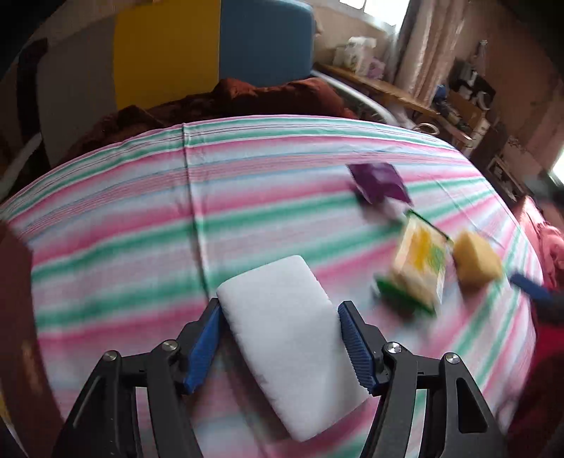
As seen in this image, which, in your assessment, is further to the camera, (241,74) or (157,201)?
(241,74)

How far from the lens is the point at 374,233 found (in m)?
0.183

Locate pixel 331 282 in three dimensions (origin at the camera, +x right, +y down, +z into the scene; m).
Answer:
(0.035, 0.025, 0.147)

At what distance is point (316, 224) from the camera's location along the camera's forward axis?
17.6 centimetres

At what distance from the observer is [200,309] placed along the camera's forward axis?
12.0 centimetres

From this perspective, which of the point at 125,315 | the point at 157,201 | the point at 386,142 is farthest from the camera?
the point at 386,142

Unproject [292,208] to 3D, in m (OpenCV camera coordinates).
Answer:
(0.010, -0.032, 0.182)

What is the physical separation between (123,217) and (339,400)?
0.202m

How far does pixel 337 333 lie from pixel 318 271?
55 millimetres

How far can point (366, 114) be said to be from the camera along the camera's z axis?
0.534 meters

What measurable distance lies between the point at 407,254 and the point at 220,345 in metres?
0.150

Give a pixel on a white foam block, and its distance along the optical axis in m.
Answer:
(289,338), 0.097 m

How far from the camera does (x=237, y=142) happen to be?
0.232m

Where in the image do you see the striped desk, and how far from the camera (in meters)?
(123, 218), 0.147 meters

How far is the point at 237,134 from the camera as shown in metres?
0.243

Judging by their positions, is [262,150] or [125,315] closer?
[125,315]

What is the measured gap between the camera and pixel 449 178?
309mm

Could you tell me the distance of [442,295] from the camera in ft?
0.513

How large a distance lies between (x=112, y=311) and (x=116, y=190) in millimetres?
125
